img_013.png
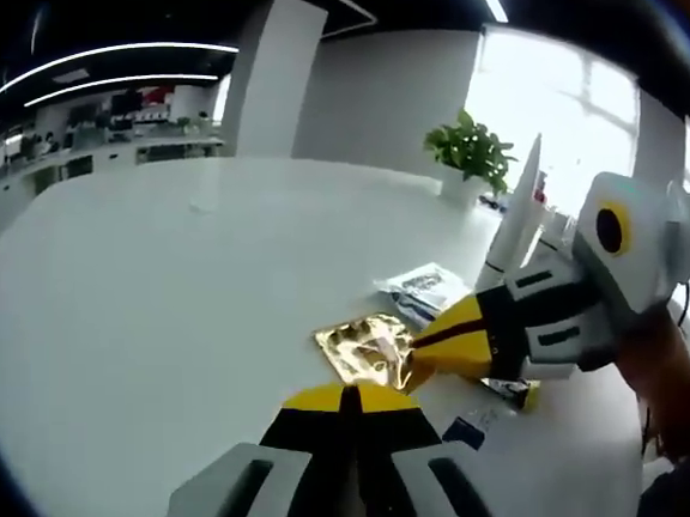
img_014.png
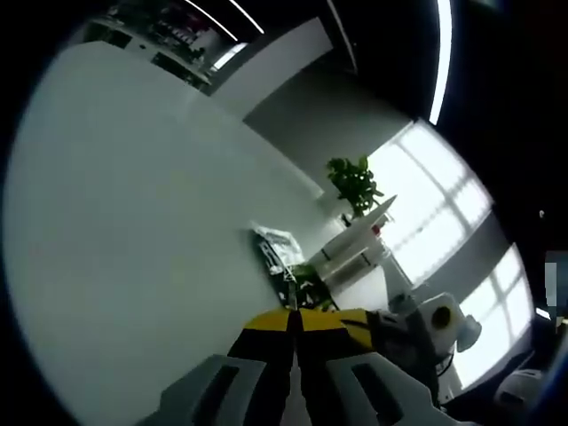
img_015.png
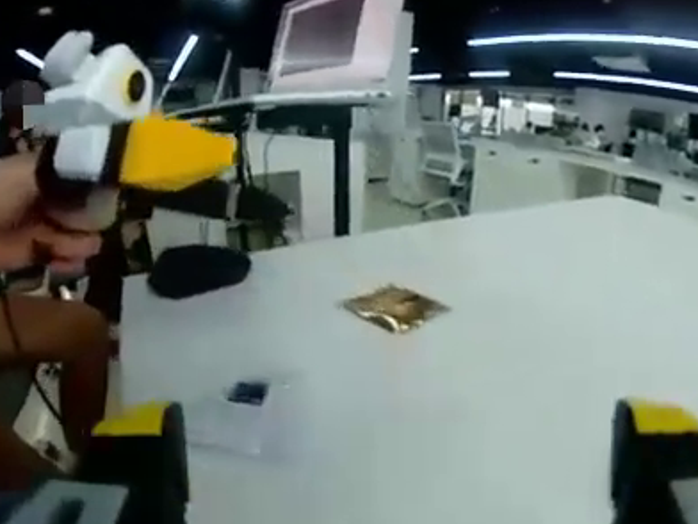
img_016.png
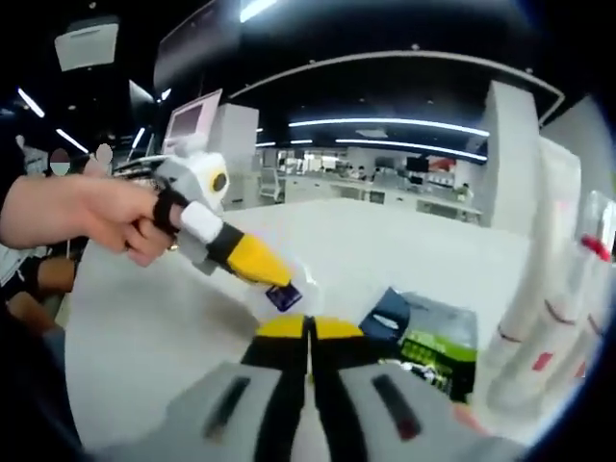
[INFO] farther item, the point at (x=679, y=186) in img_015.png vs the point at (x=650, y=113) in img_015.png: the point at (x=650, y=113) in img_015.png
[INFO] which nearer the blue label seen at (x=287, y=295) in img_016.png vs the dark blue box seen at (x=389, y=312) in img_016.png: the blue label
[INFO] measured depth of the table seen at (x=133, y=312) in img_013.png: 12.5 cm
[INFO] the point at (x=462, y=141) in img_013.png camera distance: 80.0 cm
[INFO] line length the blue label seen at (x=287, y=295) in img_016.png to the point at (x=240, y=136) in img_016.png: 520.8 cm
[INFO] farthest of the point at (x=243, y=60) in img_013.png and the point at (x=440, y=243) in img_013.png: the point at (x=243, y=60) in img_013.png
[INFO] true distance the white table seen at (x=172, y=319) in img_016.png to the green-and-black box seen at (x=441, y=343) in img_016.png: 24.5 cm
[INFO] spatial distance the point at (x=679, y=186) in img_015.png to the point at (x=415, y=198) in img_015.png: 257.1 cm
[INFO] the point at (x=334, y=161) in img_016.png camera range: 529.0 cm
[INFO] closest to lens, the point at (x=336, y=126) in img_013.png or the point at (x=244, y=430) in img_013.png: the point at (x=244, y=430) in img_013.png
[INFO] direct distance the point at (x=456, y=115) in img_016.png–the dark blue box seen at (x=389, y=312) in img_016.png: 475.0 cm
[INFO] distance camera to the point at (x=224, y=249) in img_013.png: 22.7 cm
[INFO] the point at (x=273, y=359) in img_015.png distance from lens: 23.4 cm
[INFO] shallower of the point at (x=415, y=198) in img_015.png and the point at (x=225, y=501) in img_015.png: the point at (x=225, y=501) in img_015.png
